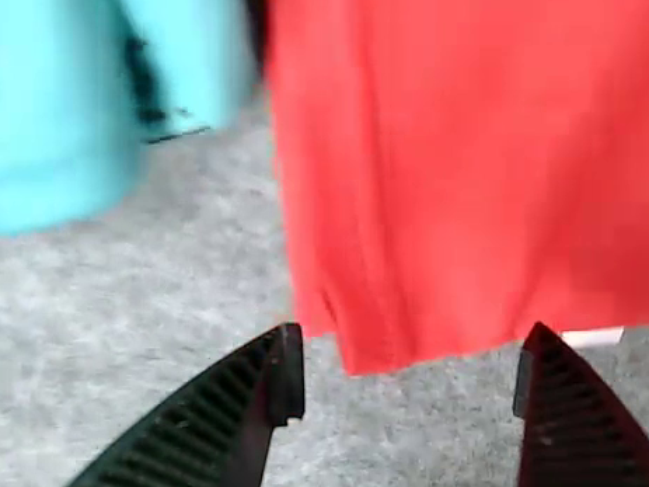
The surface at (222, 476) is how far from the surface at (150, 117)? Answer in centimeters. 7.5 cm.
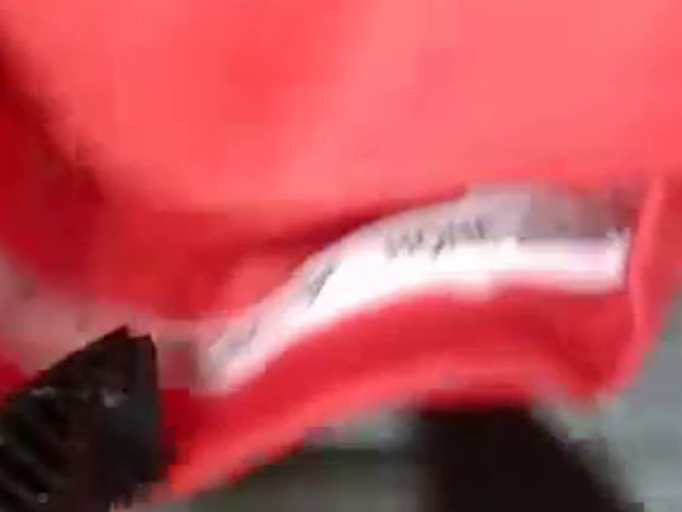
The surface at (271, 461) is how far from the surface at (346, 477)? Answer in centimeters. 1.3 cm.
